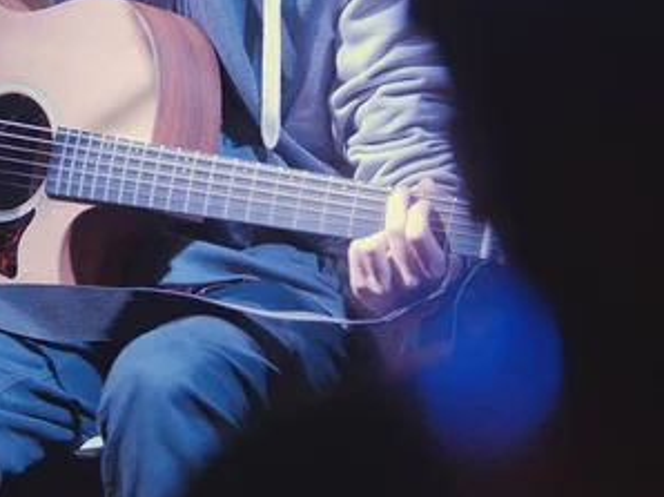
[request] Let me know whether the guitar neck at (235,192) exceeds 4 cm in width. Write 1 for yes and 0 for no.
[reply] 1
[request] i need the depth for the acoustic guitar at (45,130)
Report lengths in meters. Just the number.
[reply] 2.21
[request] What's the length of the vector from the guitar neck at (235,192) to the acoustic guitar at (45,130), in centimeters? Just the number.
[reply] 22
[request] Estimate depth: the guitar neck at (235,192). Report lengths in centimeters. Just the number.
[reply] 215
